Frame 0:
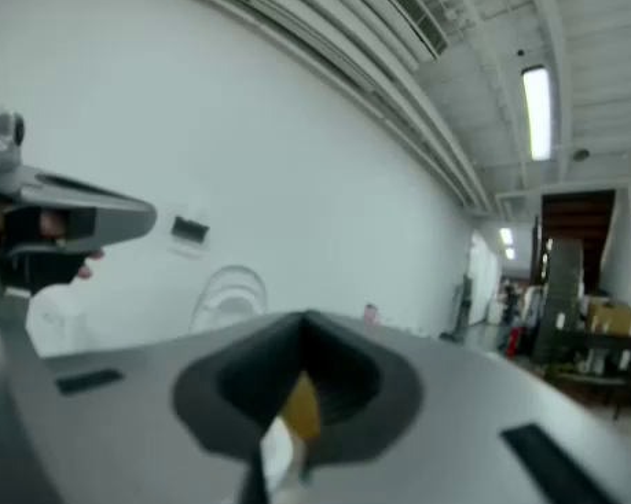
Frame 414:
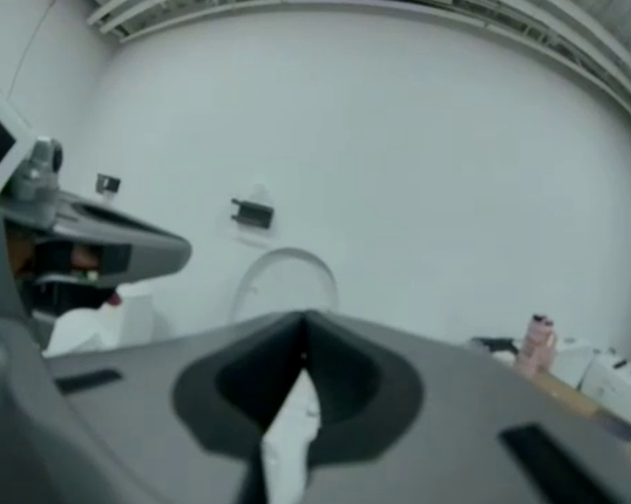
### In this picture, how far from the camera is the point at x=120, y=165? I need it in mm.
It's 995 millimeters away.

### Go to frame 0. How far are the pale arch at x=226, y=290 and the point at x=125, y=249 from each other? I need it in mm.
The distance is about 543 millimeters.

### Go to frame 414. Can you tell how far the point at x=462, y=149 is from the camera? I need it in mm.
Estimated at 786 millimeters.

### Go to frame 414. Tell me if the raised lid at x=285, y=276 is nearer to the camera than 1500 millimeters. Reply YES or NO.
YES

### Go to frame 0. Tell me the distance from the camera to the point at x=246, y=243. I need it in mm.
1149 millimeters.

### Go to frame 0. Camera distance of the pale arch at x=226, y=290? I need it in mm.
I'd estimate 925 millimeters.

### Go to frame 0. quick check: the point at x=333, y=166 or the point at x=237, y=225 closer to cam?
The point at x=237, y=225 is closer.

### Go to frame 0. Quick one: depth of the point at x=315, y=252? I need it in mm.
1441 millimeters from the camera.

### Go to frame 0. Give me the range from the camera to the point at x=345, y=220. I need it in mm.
1576 millimeters, roughly.

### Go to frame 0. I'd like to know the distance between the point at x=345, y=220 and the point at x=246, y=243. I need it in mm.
roughly 786 millimeters

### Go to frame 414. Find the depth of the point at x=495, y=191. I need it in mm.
It's roughly 783 millimeters from the lens.

